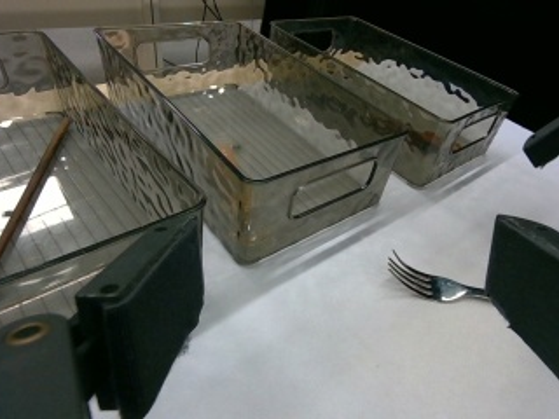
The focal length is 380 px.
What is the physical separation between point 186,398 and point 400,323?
0.14 metres

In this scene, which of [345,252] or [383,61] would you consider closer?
[345,252]

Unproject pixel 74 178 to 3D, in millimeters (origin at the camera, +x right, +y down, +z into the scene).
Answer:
(-160, -24, 313)

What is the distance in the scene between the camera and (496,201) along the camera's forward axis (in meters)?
0.37

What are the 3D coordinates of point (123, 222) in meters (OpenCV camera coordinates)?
(-0.111, 0.009, 0.283)

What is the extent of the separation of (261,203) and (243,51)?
0.28 metres

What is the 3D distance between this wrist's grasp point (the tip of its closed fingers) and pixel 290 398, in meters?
0.13

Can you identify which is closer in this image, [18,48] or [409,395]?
[409,395]

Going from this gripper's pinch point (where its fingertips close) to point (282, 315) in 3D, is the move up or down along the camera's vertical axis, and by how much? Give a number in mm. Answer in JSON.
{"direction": "down", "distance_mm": 60}

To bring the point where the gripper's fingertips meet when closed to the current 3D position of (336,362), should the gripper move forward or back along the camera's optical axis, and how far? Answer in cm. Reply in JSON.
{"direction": "forward", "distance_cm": 11.1}

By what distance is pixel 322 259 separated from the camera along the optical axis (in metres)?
0.28

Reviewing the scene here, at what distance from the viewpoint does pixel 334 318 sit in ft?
0.80

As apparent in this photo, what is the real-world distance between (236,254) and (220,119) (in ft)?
0.65

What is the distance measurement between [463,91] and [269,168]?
0.27 metres

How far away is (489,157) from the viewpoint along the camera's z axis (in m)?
0.43

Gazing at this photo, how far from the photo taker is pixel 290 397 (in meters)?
0.21

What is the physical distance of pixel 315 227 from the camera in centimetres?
29.2

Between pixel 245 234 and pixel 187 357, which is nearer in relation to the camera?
pixel 187 357

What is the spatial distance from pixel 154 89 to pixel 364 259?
20.1 centimetres

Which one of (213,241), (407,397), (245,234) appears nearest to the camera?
(407,397)

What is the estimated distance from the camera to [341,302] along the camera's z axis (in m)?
0.26

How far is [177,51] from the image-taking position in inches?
16.45

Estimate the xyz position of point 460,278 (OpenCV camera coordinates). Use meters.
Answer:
(0.141, 0.054, 0.283)

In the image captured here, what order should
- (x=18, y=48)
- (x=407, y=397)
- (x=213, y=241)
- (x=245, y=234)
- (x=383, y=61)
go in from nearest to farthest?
(x=407, y=397) < (x=245, y=234) < (x=213, y=241) < (x=18, y=48) < (x=383, y=61)

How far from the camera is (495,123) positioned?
39.0cm

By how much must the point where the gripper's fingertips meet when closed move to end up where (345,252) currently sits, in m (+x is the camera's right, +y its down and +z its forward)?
(0.030, 0.026, 0.178)

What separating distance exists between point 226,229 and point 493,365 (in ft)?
0.65
